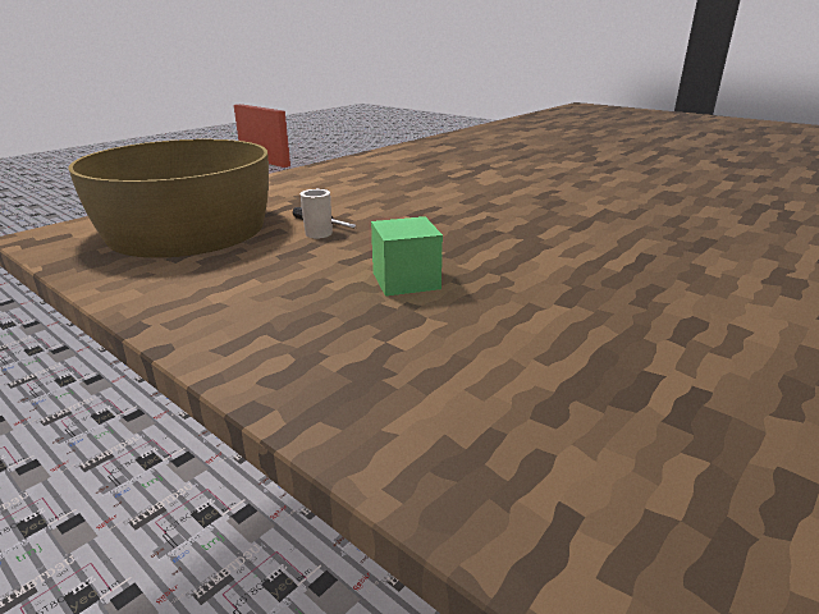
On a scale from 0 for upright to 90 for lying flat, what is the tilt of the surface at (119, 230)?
13 degrees.
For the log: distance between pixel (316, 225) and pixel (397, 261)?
184 mm.
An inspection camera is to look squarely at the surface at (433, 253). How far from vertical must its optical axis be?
90 degrees.
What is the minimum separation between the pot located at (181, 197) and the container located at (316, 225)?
45 mm.
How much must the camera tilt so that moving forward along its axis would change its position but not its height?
28 degrees.
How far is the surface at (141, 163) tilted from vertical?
6 degrees.
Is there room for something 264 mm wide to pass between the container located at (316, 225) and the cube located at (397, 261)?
Nope.
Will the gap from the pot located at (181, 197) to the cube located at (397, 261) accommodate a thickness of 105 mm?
Yep.
